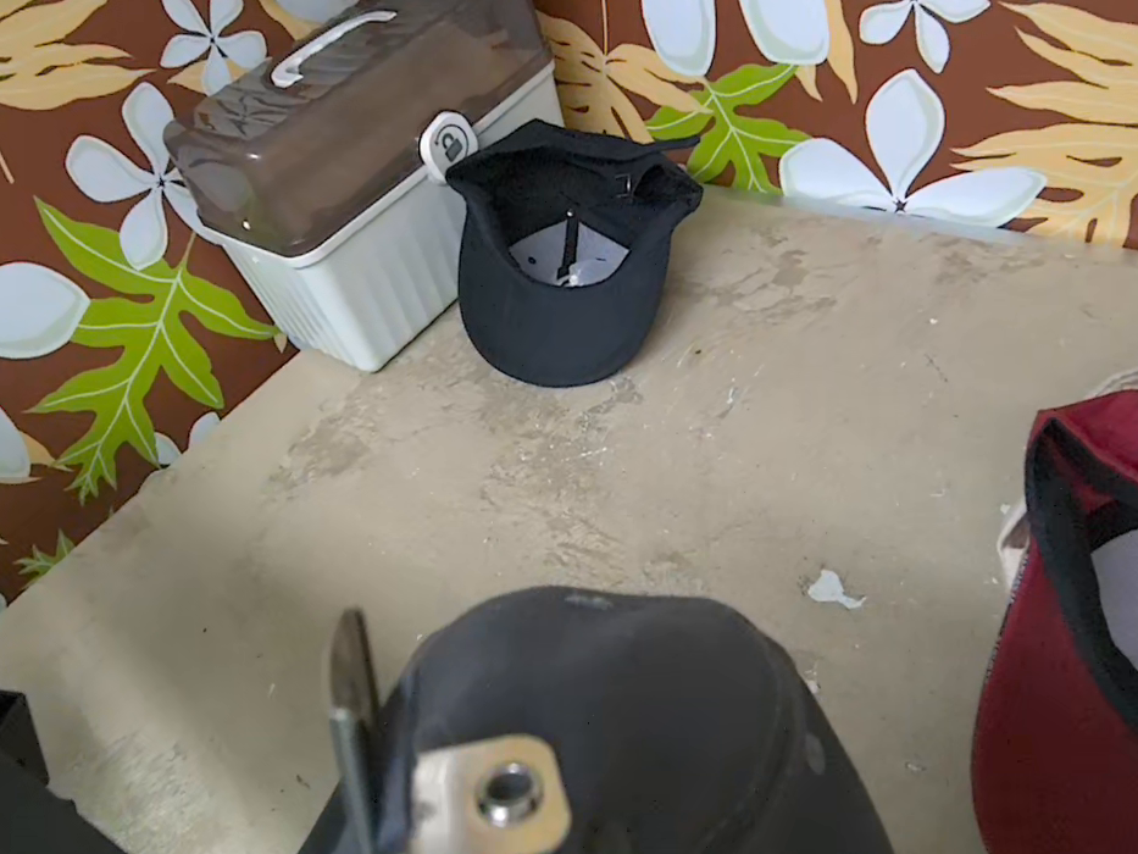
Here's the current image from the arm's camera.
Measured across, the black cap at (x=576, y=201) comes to 17 centimetres.
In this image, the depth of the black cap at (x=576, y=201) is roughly 76 centimetres.
